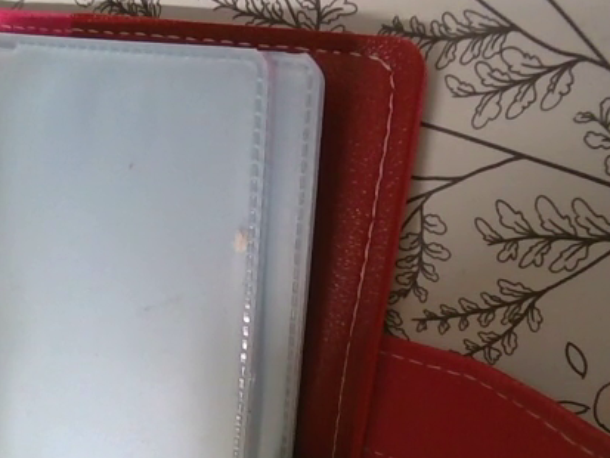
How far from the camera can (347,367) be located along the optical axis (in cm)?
8.3

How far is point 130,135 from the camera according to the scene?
0.09 metres

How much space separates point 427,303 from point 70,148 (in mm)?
61

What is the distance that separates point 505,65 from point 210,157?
42 millimetres

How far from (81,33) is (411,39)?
0.05 metres

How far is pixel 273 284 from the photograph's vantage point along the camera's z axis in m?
0.08

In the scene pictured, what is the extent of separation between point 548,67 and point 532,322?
0.03 metres

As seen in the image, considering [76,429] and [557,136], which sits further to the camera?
[76,429]

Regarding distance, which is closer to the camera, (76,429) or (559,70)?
(559,70)

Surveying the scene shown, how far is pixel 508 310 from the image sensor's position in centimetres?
7.9

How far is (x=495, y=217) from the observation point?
0.259ft

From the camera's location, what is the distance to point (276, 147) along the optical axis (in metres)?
0.08

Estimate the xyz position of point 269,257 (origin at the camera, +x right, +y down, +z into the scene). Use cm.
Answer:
(-0.5, 0.4, 8.1)

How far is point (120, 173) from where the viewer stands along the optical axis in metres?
0.09

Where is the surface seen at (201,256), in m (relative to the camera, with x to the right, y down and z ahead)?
(-0.015, 0.004, 0.085)

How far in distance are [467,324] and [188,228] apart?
0.140 feet

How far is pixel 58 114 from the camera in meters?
0.09

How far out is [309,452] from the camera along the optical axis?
86 mm

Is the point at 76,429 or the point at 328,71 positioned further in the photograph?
the point at 76,429

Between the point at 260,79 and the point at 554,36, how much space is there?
3.8cm

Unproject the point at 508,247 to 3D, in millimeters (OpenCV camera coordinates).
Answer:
(28, 3, 79)
